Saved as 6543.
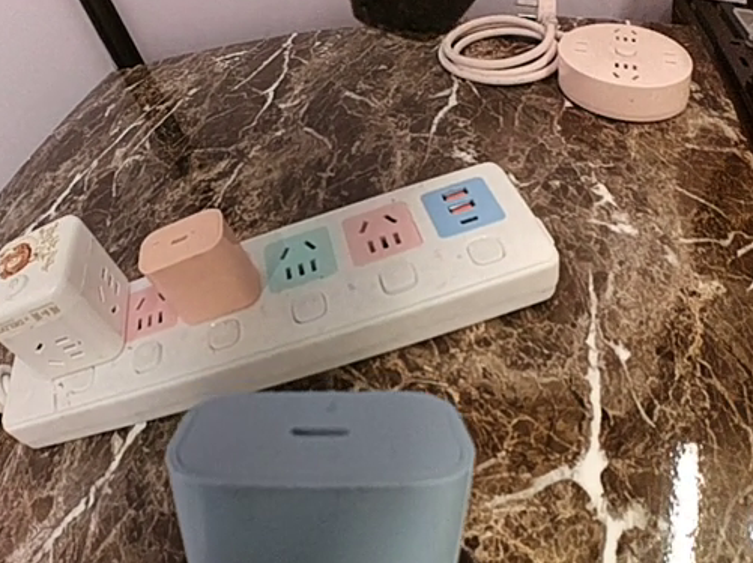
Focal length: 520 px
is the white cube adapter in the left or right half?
left
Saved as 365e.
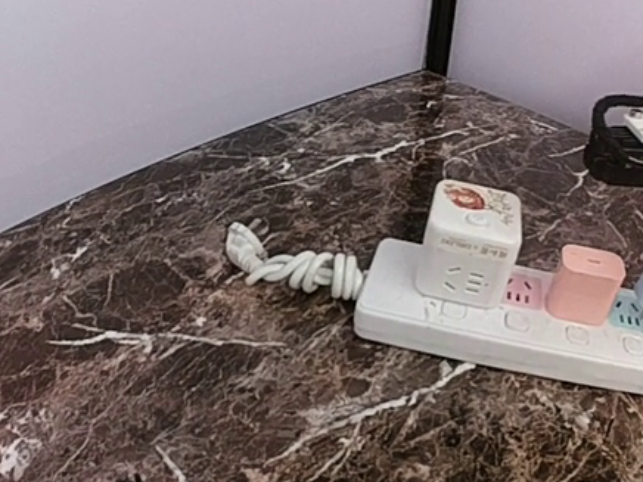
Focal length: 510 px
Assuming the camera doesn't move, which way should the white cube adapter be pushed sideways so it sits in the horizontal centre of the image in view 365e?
left
